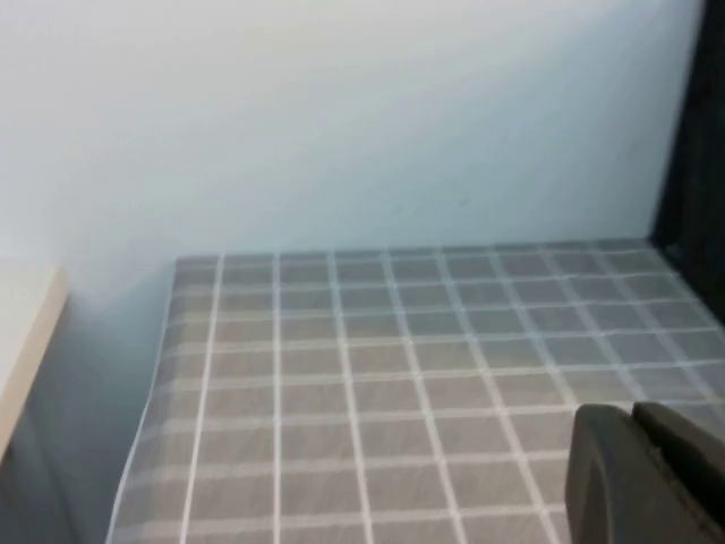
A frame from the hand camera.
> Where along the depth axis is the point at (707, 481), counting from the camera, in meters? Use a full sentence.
The point at (707, 481) lies at roughly 0.088 meters from the camera.
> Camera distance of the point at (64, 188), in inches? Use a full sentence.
The estimated depth of the point at (64, 188) from the camera is 21.9 inches.
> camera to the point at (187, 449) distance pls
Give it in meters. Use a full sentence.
Along the camera's viewing axis, the point at (187, 449) is 0.407 meters out.
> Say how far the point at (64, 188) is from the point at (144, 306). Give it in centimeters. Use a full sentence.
The distance from the point at (64, 188) to the point at (144, 306) is 12.7 centimeters.
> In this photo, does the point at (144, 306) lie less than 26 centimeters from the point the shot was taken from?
no
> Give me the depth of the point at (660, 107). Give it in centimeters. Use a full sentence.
The camera is separated from the point at (660, 107) by 58.7 centimeters.
